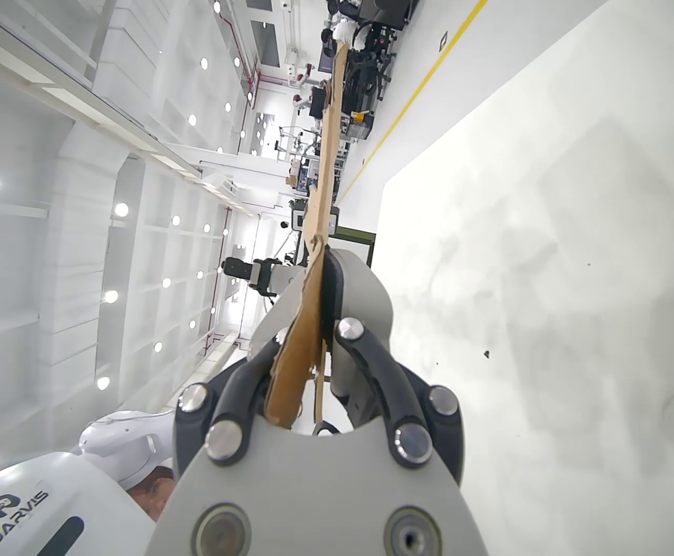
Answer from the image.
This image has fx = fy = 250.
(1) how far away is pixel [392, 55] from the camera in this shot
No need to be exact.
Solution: 275 cm
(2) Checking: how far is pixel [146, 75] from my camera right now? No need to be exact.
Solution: 376 cm
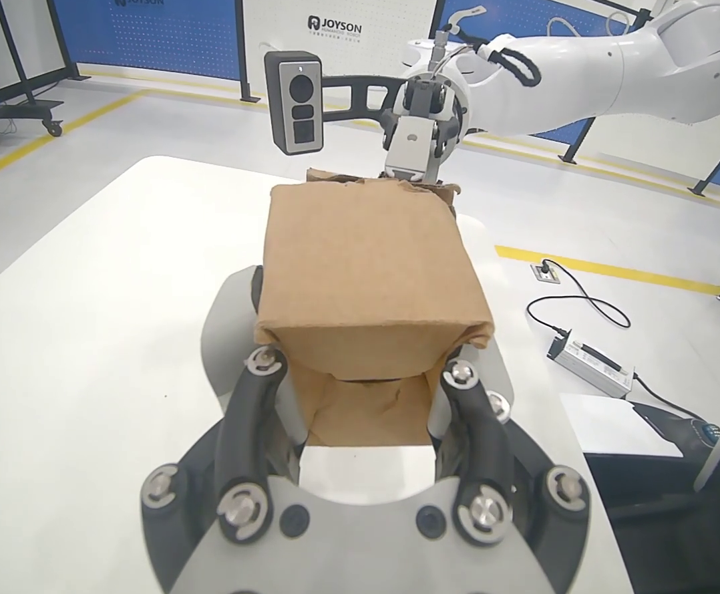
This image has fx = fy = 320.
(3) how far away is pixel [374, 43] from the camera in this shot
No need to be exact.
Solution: 236 cm
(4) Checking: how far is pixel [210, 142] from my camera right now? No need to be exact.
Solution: 202 cm
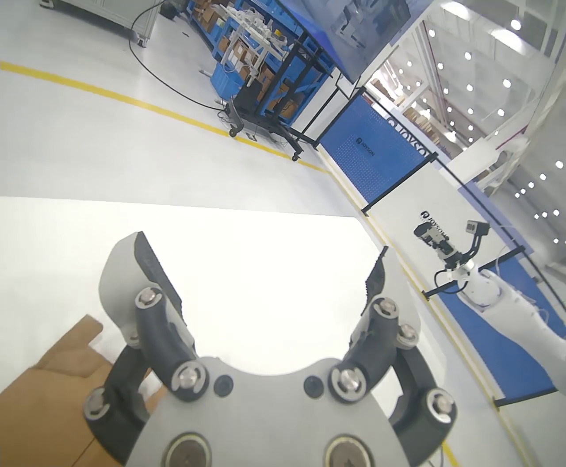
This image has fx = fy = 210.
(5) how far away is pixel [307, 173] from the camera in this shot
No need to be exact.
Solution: 278 cm
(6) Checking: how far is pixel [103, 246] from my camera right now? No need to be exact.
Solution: 23 cm
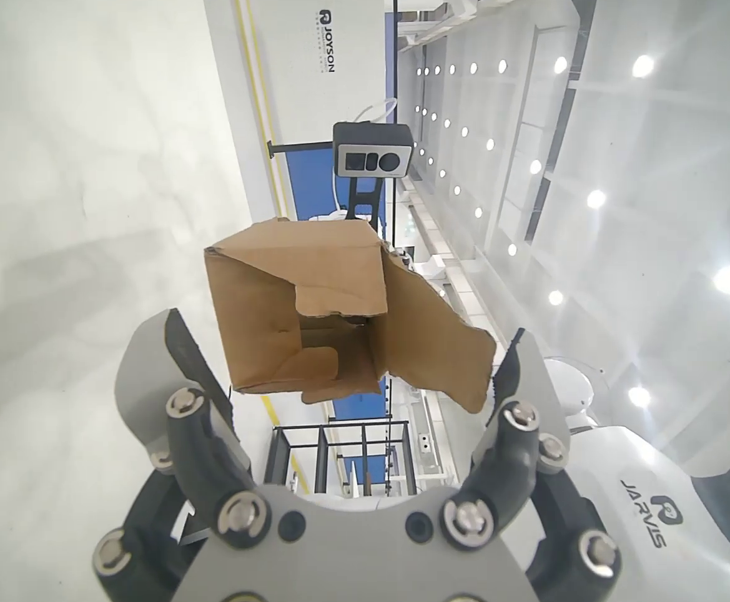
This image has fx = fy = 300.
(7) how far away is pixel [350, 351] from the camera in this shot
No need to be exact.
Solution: 19 cm
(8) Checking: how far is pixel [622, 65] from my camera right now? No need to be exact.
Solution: 346 cm
